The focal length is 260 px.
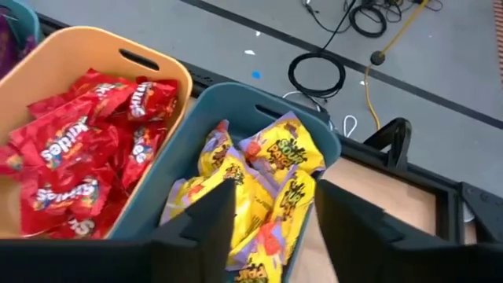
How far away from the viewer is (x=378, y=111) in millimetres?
1518

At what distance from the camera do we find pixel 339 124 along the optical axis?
1.42m

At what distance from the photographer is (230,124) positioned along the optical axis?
29.0 cm

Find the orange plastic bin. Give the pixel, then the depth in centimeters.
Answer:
(86, 35), 25.5 centimeters

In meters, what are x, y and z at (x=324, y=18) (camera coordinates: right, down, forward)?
(0.515, -0.884, 1.802)

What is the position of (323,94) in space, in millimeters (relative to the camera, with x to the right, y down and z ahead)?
(396, -271, 1406)

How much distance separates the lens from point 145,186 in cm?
19.9

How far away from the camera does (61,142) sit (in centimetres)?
22.4

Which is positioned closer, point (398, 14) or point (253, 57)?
point (253, 57)

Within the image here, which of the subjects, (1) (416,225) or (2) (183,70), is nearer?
(2) (183,70)

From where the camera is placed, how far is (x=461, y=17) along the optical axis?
213.3 cm

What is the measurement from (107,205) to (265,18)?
67.83 inches

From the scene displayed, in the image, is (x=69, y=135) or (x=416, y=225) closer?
(x=69, y=135)

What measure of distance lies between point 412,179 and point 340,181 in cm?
9.3

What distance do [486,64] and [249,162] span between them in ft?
8.14

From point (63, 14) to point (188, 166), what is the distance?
1718mm

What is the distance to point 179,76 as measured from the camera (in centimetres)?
25.8

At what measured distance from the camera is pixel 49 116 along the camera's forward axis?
9.23 inches
